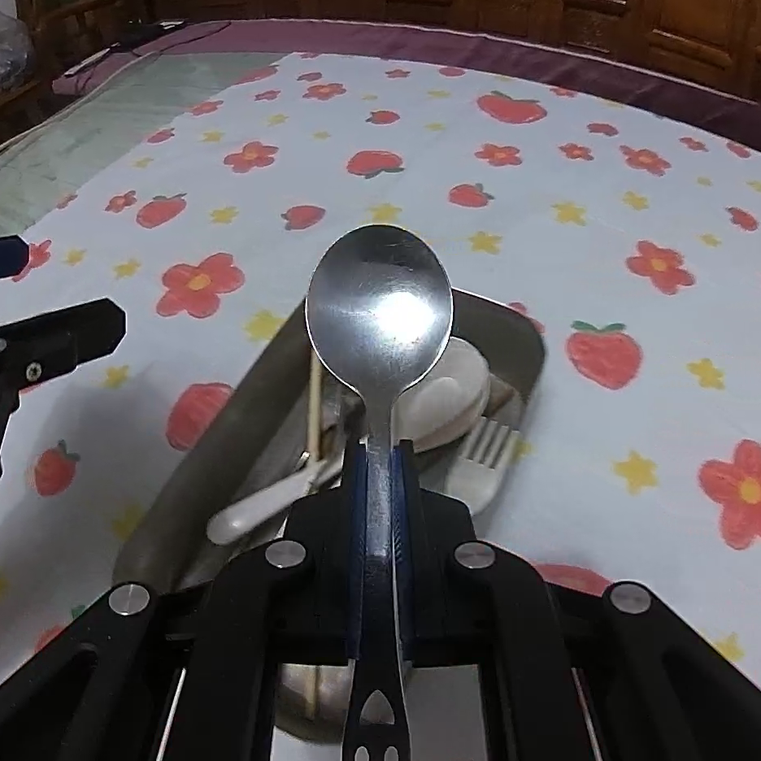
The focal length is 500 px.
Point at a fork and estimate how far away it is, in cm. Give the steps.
Position in the image: (477, 473)
Edges: (457, 454), (504, 477)
Size in the image = sqrt((504 - 457)^2 + (477 - 454)^2) = 52 px
True size: about 2.6 cm
Depth = focal length * true size / size in the image = 500 * 2.6 / 52 = 25.0 cm
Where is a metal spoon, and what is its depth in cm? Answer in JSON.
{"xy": [378, 308], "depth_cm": 14.2}
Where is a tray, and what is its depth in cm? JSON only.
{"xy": [251, 444], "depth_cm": 24.1}
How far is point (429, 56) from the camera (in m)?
0.956
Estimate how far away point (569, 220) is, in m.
0.369
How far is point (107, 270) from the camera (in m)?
0.370
